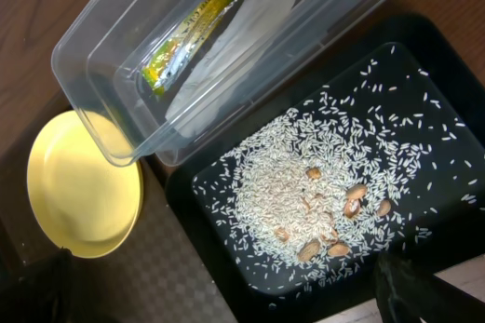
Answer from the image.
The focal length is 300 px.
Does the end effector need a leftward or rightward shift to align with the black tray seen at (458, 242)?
Right
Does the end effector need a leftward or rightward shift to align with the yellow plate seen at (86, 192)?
Left
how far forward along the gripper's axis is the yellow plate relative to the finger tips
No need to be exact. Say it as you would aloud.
Two hundred seventy-three millimetres
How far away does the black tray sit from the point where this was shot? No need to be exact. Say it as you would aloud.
Two hundred forty-eight millimetres
